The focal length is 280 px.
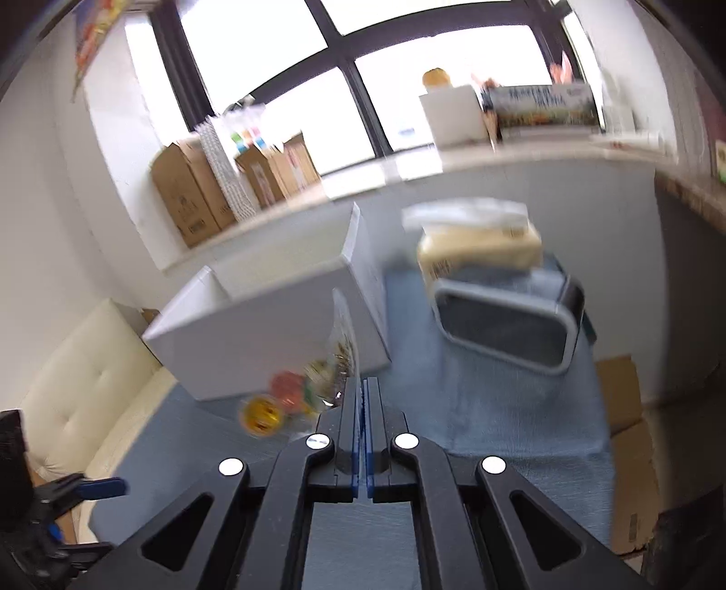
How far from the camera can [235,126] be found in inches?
29.63

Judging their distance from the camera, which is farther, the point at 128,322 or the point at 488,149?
the point at 128,322

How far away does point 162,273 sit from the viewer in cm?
83.2

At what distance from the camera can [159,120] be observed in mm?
741

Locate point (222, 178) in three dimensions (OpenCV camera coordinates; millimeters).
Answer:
(-466, -468, 800)

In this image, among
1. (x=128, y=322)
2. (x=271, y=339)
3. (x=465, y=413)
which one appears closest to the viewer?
(x=465, y=413)

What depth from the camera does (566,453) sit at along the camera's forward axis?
13.6cm

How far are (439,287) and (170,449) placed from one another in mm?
378

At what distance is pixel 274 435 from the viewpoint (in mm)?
251

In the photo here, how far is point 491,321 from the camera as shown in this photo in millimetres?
217

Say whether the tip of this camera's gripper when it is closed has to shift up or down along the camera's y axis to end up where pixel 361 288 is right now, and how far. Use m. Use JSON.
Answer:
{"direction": "up", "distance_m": 0.058}

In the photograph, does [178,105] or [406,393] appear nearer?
[406,393]

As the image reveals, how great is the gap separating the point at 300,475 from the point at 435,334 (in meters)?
0.249

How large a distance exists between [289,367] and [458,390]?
0.558 ft

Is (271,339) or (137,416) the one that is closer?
(271,339)

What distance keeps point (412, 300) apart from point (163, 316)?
1.135 ft

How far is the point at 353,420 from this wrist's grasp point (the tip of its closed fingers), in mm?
35

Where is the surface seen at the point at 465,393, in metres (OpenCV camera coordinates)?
(0.092, 0.068, 0.218)

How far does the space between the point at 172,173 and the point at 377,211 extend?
2.630 ft

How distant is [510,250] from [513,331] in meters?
0.088

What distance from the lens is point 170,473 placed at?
0.239m

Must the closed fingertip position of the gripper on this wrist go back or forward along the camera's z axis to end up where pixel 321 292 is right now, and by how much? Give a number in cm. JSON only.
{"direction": "forward", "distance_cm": 10.2}

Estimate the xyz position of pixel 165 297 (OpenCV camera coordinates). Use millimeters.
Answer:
(-766, -66, 925)

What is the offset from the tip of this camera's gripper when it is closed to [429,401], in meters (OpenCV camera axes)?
(0.061, 0.039, 0.096)

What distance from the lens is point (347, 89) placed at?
77.0 cm

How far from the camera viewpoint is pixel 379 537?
0.144 metres

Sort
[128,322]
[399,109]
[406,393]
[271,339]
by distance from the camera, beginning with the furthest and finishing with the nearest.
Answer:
[128,322]
[399,109]
[271,339]
[406,393]
